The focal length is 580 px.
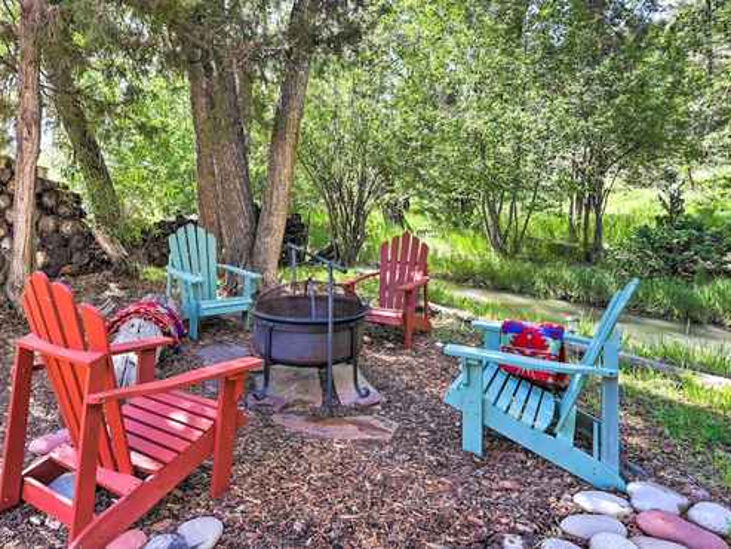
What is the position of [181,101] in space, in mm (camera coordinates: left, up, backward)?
(2116, 1984, -6590)

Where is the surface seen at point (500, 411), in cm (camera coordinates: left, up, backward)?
(-49, -51, -219)

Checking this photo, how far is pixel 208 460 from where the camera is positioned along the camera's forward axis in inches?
81.3

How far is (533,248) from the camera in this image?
816 centimetres

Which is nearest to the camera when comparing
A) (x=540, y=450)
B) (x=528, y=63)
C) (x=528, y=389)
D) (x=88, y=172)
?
(x=540, y=450)

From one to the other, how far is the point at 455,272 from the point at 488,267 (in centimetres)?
44

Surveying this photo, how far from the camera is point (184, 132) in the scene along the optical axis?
636 cm

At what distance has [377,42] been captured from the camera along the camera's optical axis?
6.44 m

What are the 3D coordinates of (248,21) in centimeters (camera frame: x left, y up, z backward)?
(76, 163, -372)

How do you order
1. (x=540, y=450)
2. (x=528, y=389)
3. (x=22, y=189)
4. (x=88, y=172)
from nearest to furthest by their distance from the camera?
(x=540, y=450)
(x=528, y=389)
(x=22, y=189)
(x=88, y=172)

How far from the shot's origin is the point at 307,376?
9.69ft

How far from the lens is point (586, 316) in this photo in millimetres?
5682

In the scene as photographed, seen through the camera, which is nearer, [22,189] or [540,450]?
[540,450]

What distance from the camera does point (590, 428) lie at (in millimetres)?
2436

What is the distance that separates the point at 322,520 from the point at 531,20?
7.10 m

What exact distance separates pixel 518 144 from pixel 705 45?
253 centimetres

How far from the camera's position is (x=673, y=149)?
676 cm

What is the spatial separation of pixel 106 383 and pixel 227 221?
3.48 metres

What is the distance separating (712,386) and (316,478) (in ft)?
7.85

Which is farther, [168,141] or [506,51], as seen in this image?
[506,51]

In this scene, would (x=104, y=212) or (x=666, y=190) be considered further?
(x=666, y=190)

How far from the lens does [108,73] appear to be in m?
3.98

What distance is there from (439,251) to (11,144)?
546cm
